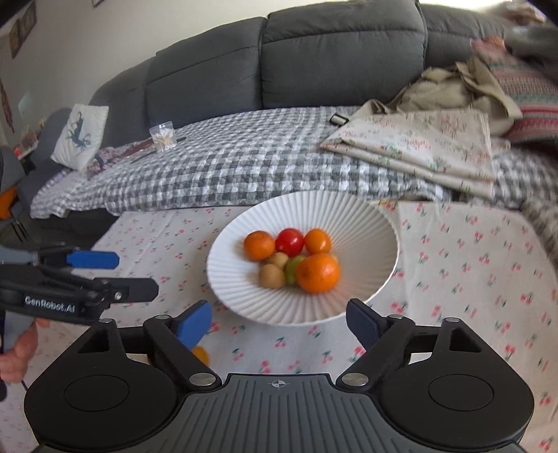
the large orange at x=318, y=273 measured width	43 millimetres
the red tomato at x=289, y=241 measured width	32 millimetres
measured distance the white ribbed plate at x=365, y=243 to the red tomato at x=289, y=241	87 millimetres
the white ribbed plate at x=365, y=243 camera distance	284 millimetres
